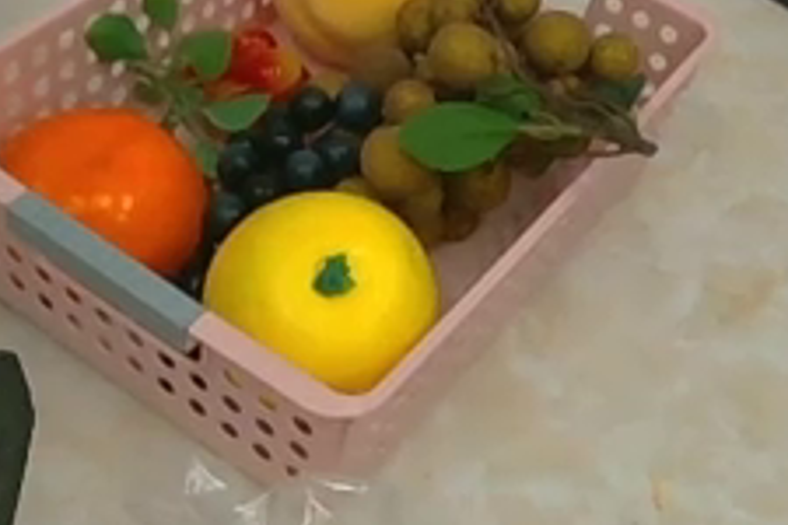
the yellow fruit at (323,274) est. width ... 2.8 in.
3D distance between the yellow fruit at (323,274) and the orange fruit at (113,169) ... 4.4 in.
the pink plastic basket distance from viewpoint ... 18.2 in.
